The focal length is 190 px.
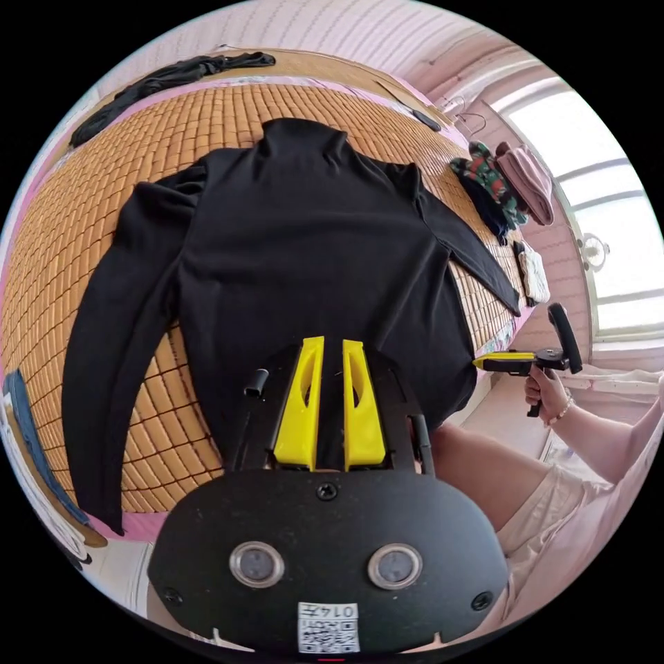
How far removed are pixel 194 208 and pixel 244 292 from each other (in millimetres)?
155

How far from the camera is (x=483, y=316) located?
44.2 cm

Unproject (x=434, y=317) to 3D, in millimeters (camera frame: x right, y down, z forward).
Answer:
(196, -42, 350)

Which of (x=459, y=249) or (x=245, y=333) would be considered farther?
(x=459, y=249)

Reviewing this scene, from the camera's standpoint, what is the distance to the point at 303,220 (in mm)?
263

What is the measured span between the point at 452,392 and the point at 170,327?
510 millimetres

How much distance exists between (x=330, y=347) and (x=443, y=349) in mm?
244

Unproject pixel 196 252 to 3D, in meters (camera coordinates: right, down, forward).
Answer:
(-0.178, -0.110, 0.199)

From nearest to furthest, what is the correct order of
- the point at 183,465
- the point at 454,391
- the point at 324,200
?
the point at 183,465 → the point at 324,200 → the point at 454,391

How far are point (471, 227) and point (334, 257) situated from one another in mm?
542

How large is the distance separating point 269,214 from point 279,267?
8.8cm

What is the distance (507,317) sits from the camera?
530 millimetres

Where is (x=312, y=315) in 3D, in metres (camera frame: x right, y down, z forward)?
(-0.029, -0.030, 0.257)

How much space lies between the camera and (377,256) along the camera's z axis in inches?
12.18

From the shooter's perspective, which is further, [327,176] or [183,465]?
[327,176]

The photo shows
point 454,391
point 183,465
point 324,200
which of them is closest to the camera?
point 183,465

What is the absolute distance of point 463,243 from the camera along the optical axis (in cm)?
42.3

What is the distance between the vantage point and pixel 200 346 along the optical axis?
0.197 metres

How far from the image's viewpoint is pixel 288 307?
0.245 meters

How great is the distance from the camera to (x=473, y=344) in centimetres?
41.0

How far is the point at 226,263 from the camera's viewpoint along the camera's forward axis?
216mm

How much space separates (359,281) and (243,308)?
17.2cm
